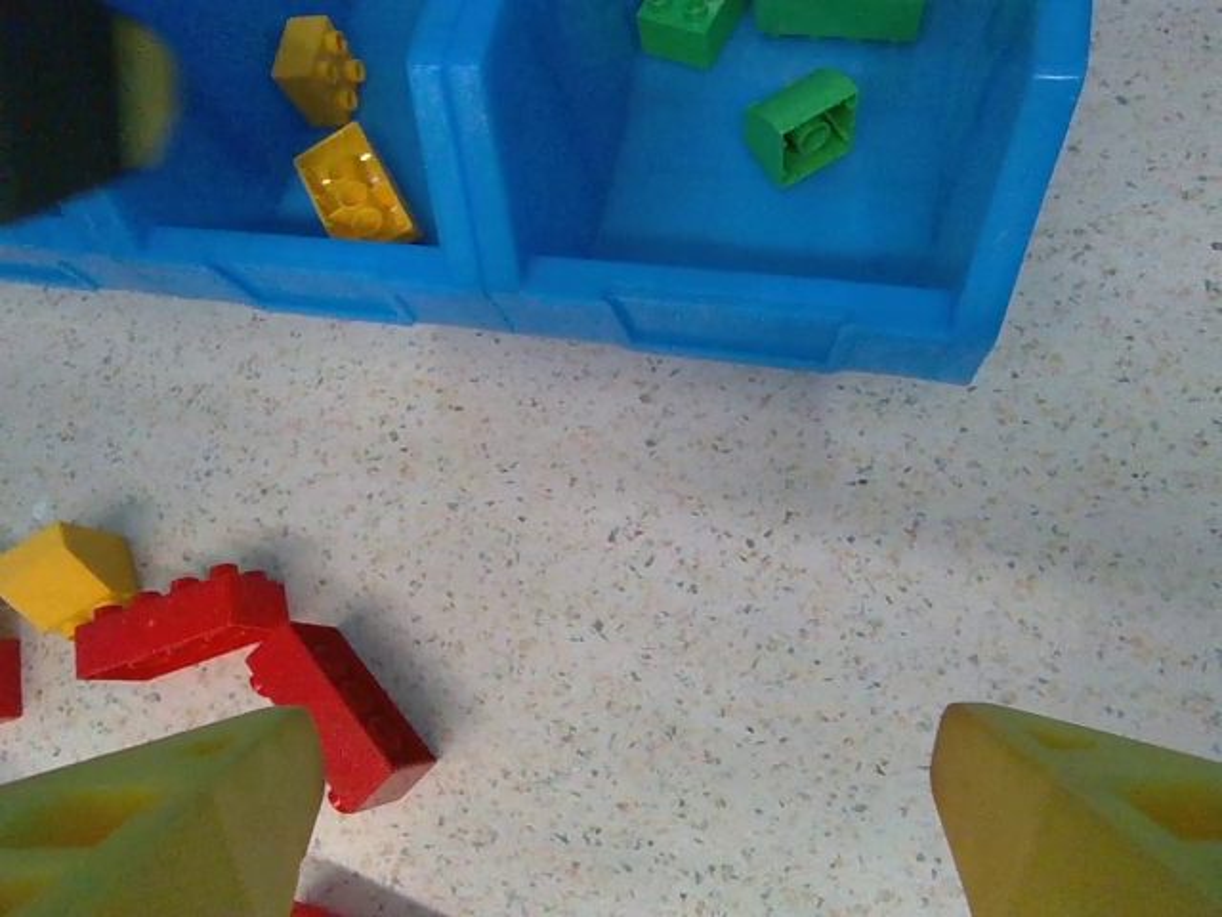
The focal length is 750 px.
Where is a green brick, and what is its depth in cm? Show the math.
Pixel: (680, 29)
Opposite edges: (640, 34), (730, 34)
Size in pixels = 730 - 640 = 90 px
Physical size ≈ 3.7 cm
Distance from the camera = focal length * physical size / size in pixels = 750 * 3.7 / 90 = 30.8 cm
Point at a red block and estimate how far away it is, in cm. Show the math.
Pixel: (308, 667)
Opposite edges: (273, 634), (396, 797)
Size in pixels = sqrt((396 - 273)^2 + (797 - 634)^2) = 204 px
Physical size ≈ 6.7 cm
Distance from the camera = focal length * physical size / size in pixels = 750 * 6.7 / 204 = 24.6 cm
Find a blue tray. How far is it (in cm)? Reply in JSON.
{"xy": [579, 176], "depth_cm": 27.0}
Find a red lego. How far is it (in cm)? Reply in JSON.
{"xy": [10, 648], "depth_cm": 29.7}
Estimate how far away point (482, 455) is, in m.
0.285
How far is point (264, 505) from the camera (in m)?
0.298
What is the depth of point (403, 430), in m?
0.295
